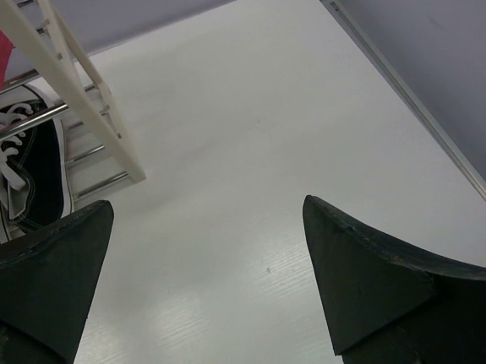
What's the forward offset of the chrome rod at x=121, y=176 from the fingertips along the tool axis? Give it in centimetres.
About 21.4 cm.
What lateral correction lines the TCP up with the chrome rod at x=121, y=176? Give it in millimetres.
133 mm to the left, more or less.
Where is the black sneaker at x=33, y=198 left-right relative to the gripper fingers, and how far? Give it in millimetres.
Roughly 207 mm to the left.
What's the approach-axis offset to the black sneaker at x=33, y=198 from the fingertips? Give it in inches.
About 5.3 in along the axis.
